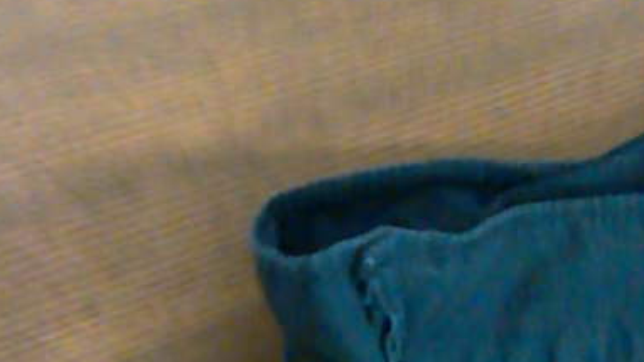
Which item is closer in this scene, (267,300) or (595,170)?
(267,300)

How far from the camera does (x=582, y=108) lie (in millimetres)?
153

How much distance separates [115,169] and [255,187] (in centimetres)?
3.4

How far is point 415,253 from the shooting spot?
0.426 ft

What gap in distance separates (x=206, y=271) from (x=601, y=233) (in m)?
0.104

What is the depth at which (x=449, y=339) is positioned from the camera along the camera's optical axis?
131 millimetres

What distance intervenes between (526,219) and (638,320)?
42 mm

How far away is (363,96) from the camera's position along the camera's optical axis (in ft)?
0.491

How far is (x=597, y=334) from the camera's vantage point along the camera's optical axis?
0.454 feet

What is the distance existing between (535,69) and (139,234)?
0.384 feet

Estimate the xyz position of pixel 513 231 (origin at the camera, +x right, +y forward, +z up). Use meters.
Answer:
(0.050, 0.139, -0.013)

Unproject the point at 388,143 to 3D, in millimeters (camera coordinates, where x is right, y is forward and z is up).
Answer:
(18, 146, 10)

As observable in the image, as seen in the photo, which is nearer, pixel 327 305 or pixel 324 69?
pixel 327 305

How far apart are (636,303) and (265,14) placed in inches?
5.10

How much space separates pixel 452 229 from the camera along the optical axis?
0.456ft

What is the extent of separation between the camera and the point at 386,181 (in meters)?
0.139

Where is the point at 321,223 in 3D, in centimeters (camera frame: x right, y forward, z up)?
(0.0, 13.7, -1.1)

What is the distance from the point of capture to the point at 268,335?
129 millimetres

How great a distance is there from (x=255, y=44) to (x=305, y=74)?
0.016 m

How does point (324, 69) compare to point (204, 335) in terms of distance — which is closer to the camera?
point (204, 335)

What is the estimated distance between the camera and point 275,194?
0.451 feet
